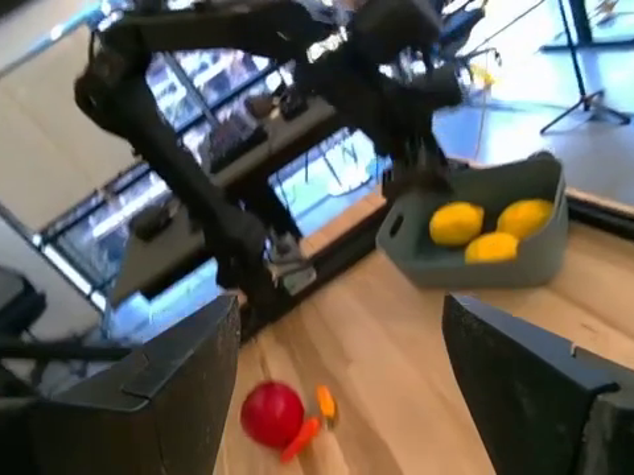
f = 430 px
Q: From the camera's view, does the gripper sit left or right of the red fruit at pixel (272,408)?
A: right
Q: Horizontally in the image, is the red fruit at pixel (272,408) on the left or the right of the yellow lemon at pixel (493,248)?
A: left
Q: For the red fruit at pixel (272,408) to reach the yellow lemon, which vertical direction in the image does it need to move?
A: up
